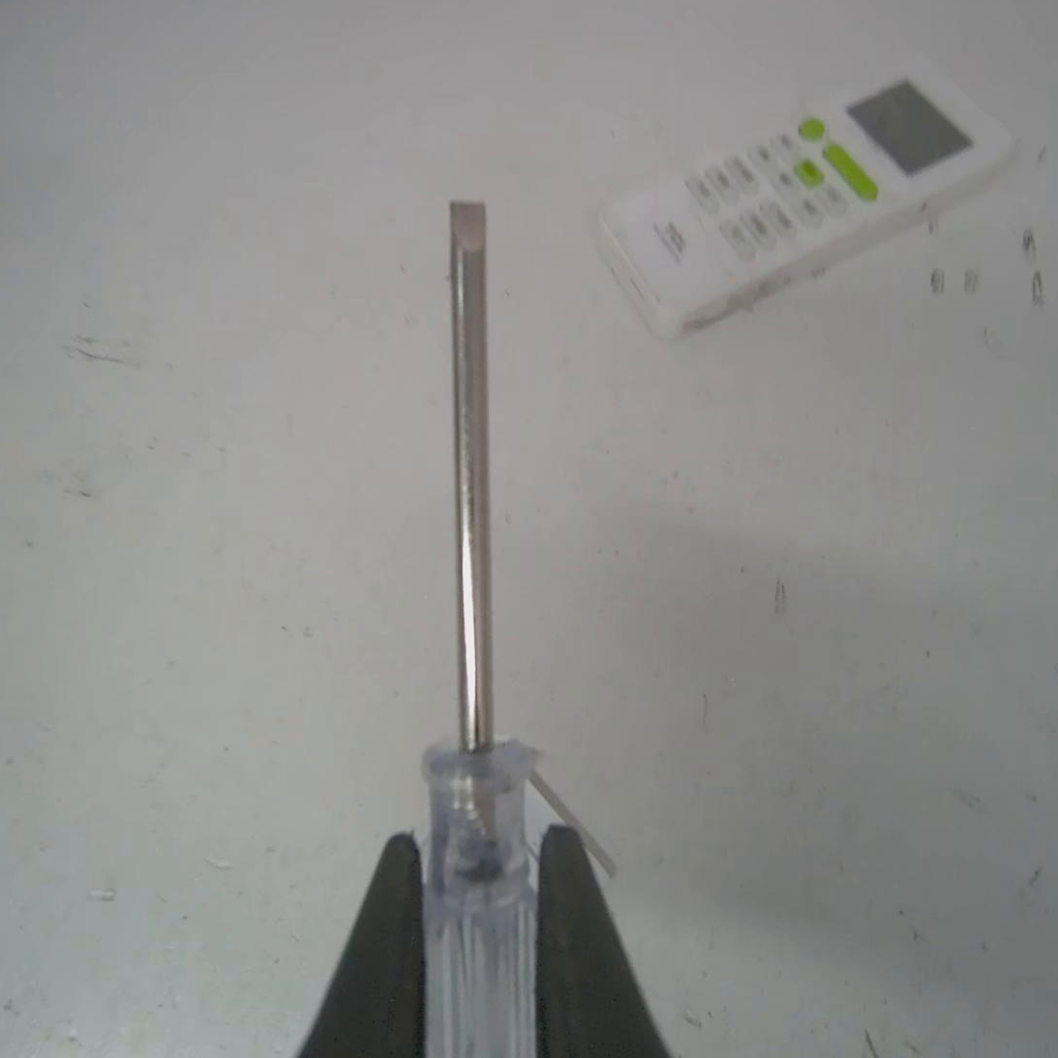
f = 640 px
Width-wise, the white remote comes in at 5 cm.
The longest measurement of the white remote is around 15 cm.
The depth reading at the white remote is 23 cm.
